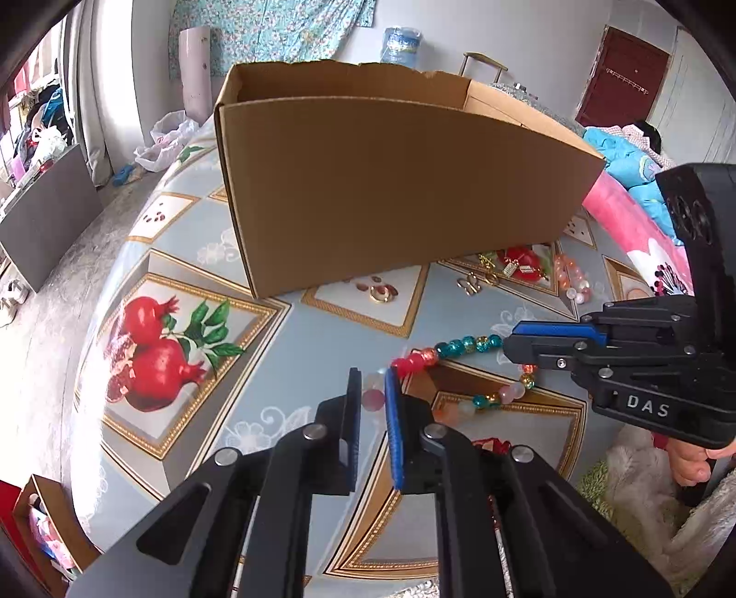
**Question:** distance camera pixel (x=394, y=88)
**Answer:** 26.0 cm

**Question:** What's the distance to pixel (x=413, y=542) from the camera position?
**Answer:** 10.0 cm

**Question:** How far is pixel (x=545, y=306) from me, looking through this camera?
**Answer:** 19.7 cm

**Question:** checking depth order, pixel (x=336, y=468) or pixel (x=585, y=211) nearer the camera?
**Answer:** Pixel (x=336, y=468)

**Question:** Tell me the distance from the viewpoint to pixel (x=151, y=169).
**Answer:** 101.3 cm

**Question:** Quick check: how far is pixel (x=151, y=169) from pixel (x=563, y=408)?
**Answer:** 172.6 cm

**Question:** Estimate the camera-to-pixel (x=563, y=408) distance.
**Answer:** 14.5 cm

